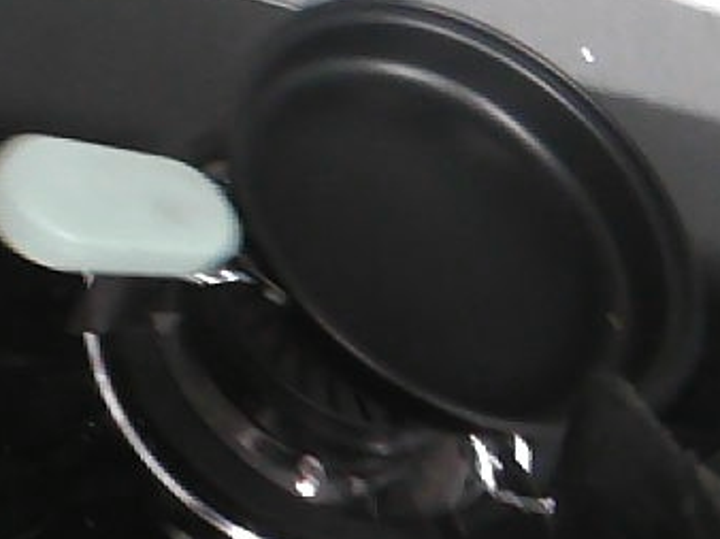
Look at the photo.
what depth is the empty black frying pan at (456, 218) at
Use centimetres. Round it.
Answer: ~35 cm
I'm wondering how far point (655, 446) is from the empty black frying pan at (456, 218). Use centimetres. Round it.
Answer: ~26 cm
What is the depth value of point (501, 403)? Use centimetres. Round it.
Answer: ~31 cm
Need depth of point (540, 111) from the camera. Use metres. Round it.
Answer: ~0.38 m
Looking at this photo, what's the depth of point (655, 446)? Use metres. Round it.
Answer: ~0.10 m
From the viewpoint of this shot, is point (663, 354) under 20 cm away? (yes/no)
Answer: no
